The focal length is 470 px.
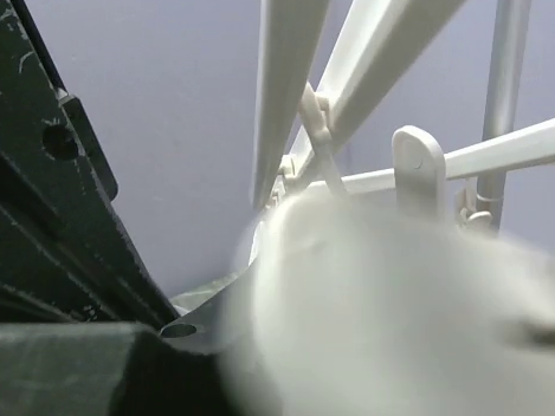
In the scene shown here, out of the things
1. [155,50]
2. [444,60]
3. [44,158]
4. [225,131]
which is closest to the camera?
[44,158]

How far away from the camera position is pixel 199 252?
0.867 metres

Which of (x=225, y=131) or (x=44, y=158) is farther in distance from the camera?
(x=225, y=131)

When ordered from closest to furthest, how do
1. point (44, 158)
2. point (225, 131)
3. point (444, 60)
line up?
point (44, 158)
point (444, 60)
point (225, 131)

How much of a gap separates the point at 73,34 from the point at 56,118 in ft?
2.080

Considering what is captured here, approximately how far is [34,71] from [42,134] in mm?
14

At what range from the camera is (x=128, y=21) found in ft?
2.240

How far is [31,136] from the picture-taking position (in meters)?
0.110

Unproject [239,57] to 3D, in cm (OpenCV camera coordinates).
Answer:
(-6.2, -24.8, 76.4)

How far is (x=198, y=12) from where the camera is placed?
28.10 inches

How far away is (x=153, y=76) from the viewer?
28.49 inches

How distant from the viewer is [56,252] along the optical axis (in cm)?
11.5

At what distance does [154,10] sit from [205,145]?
22.4 centimetres

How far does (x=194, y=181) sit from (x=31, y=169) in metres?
0.710

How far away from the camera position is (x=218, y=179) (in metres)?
0.830

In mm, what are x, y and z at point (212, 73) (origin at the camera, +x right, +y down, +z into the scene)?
(-104, -218, 758)

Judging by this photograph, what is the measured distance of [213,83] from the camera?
2.505ft

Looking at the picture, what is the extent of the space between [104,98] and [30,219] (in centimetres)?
65.1

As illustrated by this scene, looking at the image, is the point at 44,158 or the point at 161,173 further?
the point at 161,173

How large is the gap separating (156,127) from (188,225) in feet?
0.602

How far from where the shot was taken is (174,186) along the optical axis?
80.3 cm

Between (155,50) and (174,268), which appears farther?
(174,268)

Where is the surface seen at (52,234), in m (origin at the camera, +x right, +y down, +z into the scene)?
(-0.052, 0.006, 0.114)
